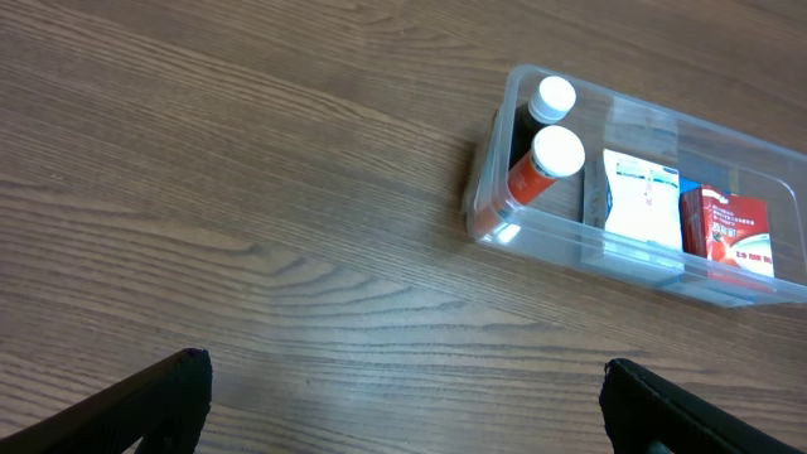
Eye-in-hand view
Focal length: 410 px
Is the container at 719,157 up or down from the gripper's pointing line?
down
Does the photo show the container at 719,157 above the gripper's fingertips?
Yes.
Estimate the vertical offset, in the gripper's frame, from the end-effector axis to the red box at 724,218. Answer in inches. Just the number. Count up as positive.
-3.2
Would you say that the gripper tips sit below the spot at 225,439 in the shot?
No.
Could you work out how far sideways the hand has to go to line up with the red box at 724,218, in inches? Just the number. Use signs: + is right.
11.3
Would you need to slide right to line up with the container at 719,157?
Yes.
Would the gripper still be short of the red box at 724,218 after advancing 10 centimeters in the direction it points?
Yes.
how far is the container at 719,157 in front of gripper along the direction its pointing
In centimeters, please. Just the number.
29.4
